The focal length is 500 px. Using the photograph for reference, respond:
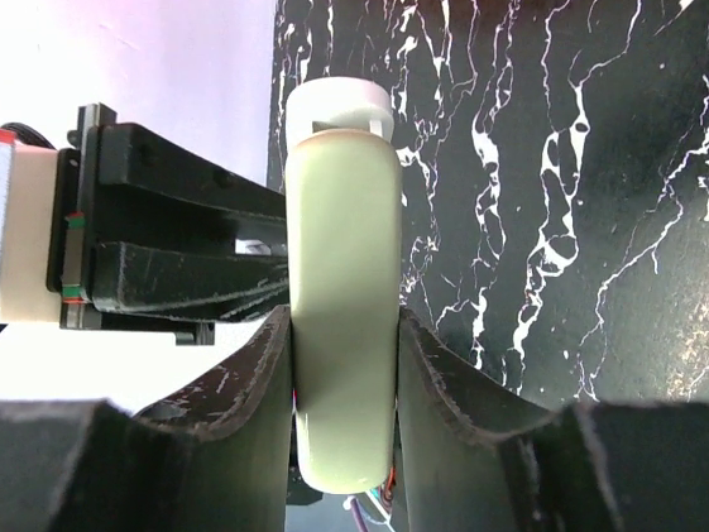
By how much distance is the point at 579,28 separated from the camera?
240 millimetres

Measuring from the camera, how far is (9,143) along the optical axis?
4.52 inches

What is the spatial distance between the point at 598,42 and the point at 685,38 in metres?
0.039

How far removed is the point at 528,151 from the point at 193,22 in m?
0.401

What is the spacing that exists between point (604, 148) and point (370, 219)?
0.562 feet

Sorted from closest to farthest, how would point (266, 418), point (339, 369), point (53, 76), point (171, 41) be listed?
point (266, 418)
point (339, 369)
point (53, 76)
point (171, 41)

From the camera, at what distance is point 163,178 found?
0.174 metres

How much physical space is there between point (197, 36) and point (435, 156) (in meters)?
0.330

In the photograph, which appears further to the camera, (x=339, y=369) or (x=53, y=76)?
(x=53, y=76)

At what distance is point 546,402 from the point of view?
0.289 metres

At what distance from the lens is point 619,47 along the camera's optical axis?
0.225 m

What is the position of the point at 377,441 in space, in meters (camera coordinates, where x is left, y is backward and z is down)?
(-0.006, -0.140, 0.049)

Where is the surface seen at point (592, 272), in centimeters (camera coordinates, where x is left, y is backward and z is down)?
(-12.2, -25.3, 0.3)

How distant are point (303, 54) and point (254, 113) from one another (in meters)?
0.138

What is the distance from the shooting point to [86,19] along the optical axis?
1.515 ft

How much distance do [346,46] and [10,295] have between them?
33.6cm

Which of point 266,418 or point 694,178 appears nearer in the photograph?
point 266,418

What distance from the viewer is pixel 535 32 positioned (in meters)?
0.261

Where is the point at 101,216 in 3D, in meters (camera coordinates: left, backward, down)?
(0.084, -0.164, -0.016)

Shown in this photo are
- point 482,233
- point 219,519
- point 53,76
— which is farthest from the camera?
point 53,76

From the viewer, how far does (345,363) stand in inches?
5.23

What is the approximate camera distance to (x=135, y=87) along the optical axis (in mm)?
509

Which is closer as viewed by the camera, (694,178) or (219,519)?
(219,519)
